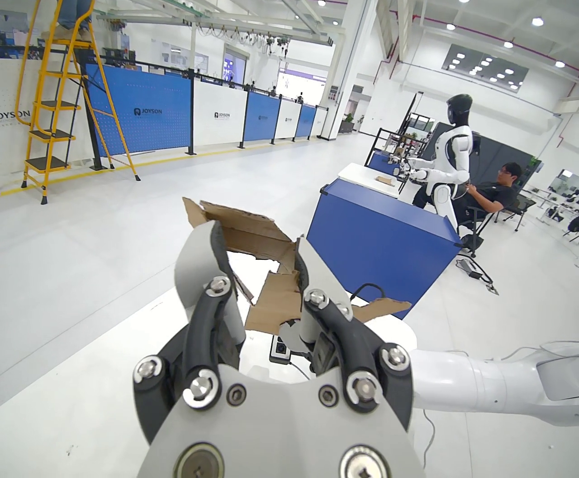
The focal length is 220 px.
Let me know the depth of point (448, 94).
About 549.8 centimetres.

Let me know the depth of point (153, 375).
About 6.8 centimetres.

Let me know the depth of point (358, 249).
About 103.9 centimetres.

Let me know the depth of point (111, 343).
About 39.4 centimetres.

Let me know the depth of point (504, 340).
About 159.2 centimetres.

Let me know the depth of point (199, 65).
About 541.4 centimetres.

